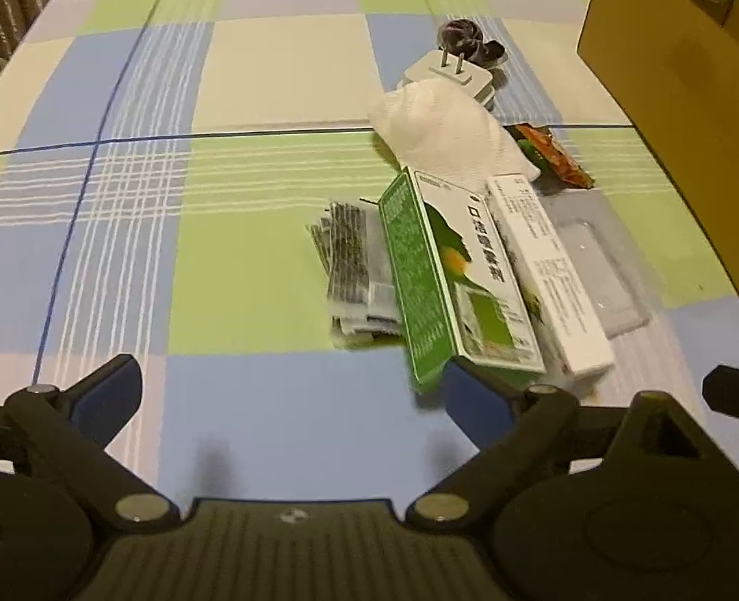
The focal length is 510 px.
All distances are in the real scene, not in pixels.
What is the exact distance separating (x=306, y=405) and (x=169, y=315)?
86 mm

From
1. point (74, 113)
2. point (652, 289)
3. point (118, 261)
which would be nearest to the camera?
point (118, 261)

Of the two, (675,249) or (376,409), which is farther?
(675,249)

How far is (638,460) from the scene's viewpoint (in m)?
0.07

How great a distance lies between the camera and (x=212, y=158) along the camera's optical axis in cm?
31.6

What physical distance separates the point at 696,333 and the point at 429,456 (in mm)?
191

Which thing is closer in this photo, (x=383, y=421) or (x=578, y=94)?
(x=383, y=421)

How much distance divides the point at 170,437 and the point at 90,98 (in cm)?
28.5

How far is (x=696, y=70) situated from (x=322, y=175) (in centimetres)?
28.7

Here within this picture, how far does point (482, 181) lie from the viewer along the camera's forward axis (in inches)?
11.57

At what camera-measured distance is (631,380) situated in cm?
25.5

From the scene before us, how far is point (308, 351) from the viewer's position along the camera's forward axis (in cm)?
24.9

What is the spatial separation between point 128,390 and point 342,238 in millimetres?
154

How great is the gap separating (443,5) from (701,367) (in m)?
0.42

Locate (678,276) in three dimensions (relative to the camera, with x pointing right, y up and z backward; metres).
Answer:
(0.210, 0.009, -0.299)

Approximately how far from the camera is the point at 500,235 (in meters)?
0.27

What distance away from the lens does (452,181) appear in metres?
0.30

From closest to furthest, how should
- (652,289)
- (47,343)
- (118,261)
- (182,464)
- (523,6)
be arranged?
(182,464) → (47,343) → (118,261) → (652,289) → (523,6)

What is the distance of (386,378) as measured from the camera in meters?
0.25

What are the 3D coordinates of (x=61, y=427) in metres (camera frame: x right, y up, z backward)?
(-0.052, -0.024, -0.076)

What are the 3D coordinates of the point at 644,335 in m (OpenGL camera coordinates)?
(0.164, -0.025, -0.271)

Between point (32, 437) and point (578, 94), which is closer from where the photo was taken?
point (32, 437)

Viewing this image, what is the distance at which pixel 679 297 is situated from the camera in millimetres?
289
